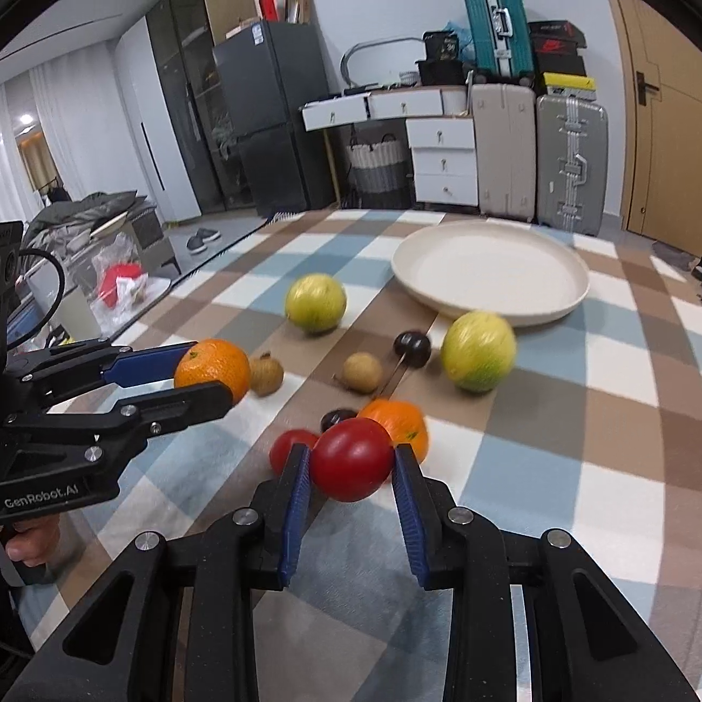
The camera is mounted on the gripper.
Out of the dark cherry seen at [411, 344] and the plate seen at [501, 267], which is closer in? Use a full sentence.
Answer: Looking at the dark cherry seen at [411, 344] and the plate seen at [501, 267], the camera sits closer to the dark cherry.
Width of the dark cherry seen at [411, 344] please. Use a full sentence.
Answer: The real-world width of the dark cherry seen at [411, 344] is close to 0.027 m.
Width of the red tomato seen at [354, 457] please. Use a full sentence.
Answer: The red tomato seen at [354, 457] is approximately 0.027 m in width.
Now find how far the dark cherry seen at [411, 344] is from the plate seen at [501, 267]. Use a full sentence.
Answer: The Euclidean distance from the plate seen at [501, 267] to the dark cherry seen at [411, 344] measures 0.173 m.
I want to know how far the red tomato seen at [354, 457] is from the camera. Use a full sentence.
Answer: Relative to the camera, the red tomato seen at [354, 457] sits at a depth of 0.107 m.
